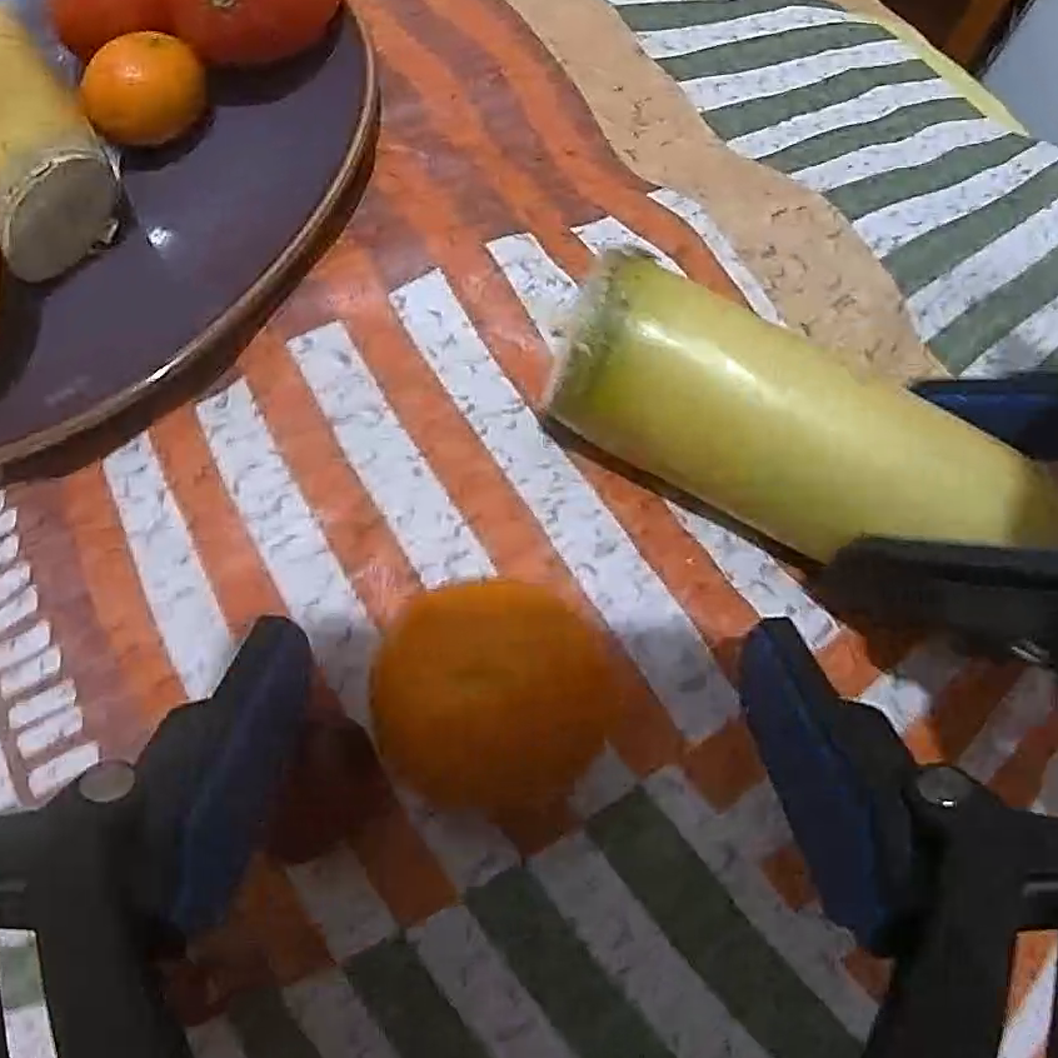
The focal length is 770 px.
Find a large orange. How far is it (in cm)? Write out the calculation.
Position in the image: (495, 684)
Edge pixels: (392, 624), (587, 765)
Size in the image = sqrt((587 - 392)**2 + (765 - 624)**2) = 241 px
True size ~ 3.5 cm
Depth = focal length * true size / size in the image = 770 * 3.5 / 241 = 11.2 cm
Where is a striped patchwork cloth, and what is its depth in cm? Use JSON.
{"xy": [585, 1023], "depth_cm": 9.4}
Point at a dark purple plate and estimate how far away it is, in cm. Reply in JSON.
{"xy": [230, 210], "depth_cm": 16.5}
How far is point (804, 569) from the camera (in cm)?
13.9
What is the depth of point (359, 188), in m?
0.170
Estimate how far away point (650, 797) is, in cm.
11.7
